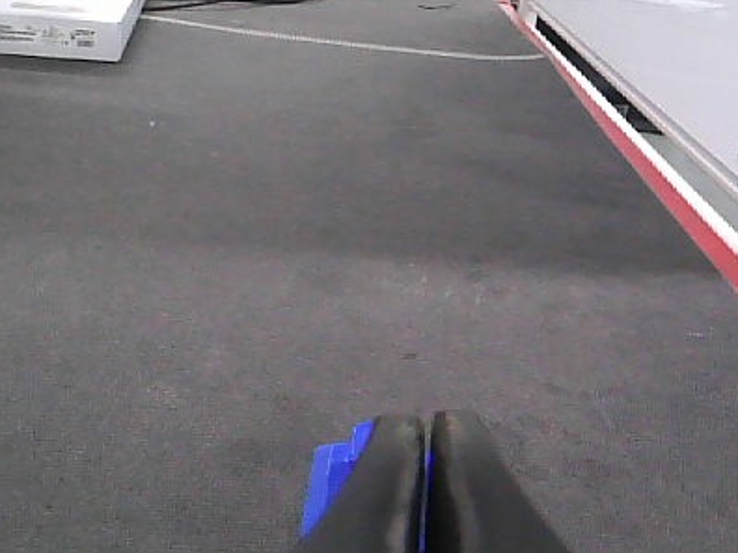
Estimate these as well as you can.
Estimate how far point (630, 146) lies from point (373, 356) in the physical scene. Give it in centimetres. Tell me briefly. In the real scene, point (373, 356) and point (630, 146) are separated by 54.9 centimeters, point to point.
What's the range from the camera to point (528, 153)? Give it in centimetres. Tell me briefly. The camera sees point (528, 153) at a depth of 88.3 centimeters.
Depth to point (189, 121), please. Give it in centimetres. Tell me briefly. In camera coordinates, point (189, 121) has a depth of 87.0 centimeters.
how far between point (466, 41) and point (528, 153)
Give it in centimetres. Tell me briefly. As the crow flies, point (466, 41) to point (528, 153) is 55.9 centimeters.
